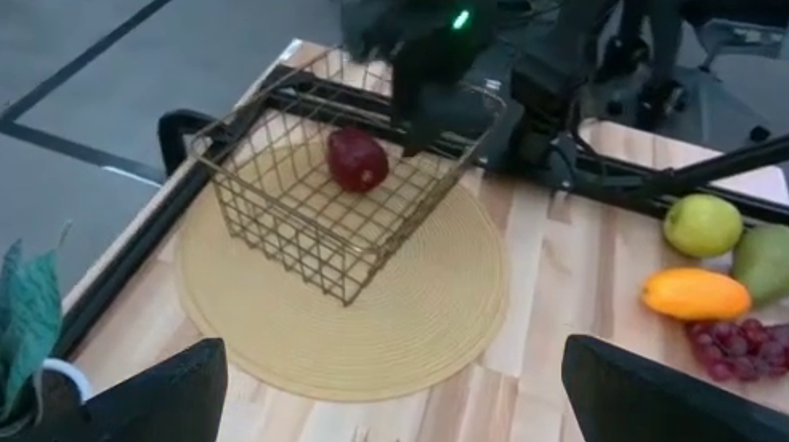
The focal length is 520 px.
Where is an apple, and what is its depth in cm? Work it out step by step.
Location: (356, 159)
Opposite edges: (357, 128), (357, 192)
Size in pixels = 192 − 128 = 64 px
True size ≈ 7.6 cm
Depth = focal length × true size ÷ size in pixels = 520 × 7.6 ÷ 64 = 61.8 cm
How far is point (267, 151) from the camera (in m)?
0.682
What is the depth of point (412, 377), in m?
0.495
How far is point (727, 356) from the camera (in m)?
0.502
